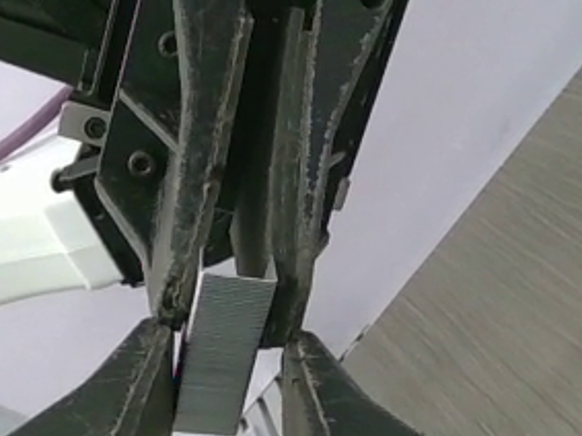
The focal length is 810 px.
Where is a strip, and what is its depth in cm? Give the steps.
Location: (239, 307)
Edge pixels: (184, 344), (254, 363)
Size in the image = sqrt((254 - 184)**2 + (363 - 344)**2) = 73 px
Real size ~ 1.2 cm
Depth = focal length * real size / size in the image = 810 * 1.2 / 73 = 13.3 cm
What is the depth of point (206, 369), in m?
0.137
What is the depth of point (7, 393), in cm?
80.0
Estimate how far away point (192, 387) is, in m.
0.139
